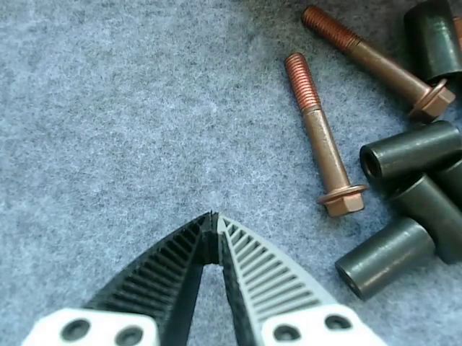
### Please, the length of the sleeve at column 386, row 256?
A: 17 mm
B: 33 mm
C: 9 mm
B

### If I'm looking through this camera, how far away is the sleeve at column 386, row 256?
A: 116 mm
B: 170 mm
C: 365 mm
D: 249 mm
A

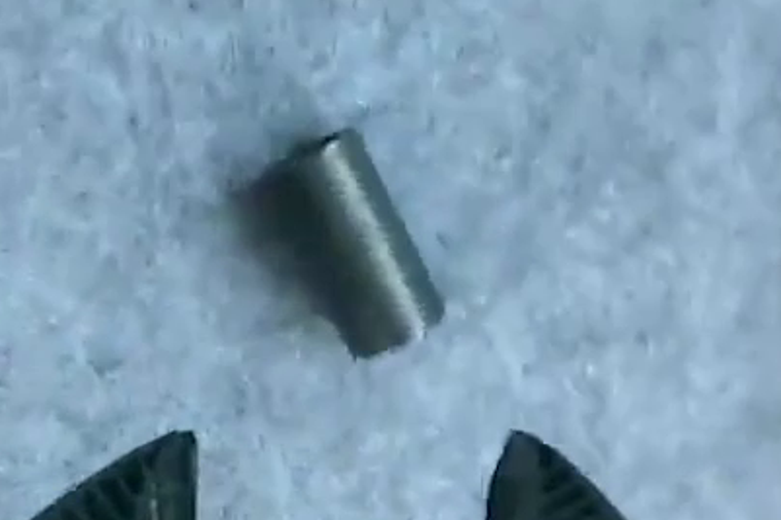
### Please, the length of the dark sleeve at column 357, row 244?
A: 71 mm
B: 20 mm
C: 37 mm
C

### If I'm looking through this camera, how far away is the dark sleeve at column 357, row 244?
A: 315 mm
B: 146 mm
C: 215 mm
D: 100 mm
B

